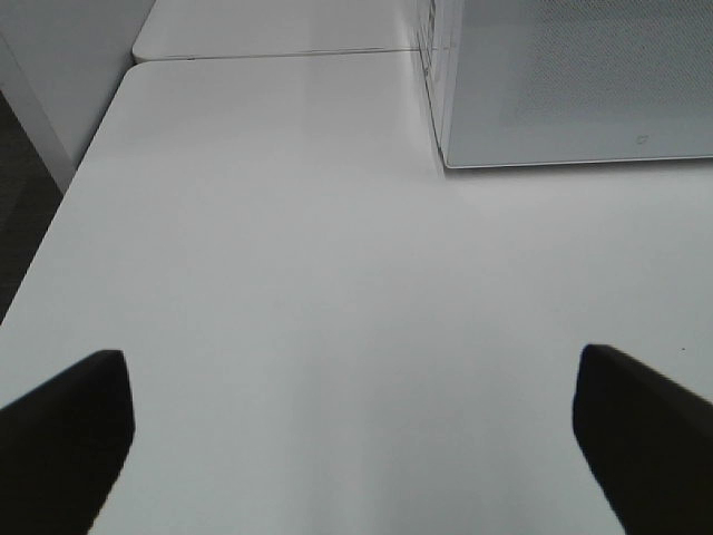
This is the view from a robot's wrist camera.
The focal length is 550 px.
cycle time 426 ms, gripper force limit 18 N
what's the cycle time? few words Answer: 426 ms
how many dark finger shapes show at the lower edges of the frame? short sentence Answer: There are two, one on each side.
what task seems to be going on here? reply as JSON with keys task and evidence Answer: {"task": "unclear", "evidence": "open gripper over a mostly bare white surface, no object being handled"}
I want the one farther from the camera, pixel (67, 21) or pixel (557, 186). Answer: Pixel (67, 21)
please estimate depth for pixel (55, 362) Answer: Approximately 40.5 centimeters
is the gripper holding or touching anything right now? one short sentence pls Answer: No, there is nothing between the dark fingers and they don't appear to be touching anything.
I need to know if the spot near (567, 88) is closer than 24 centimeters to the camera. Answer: No
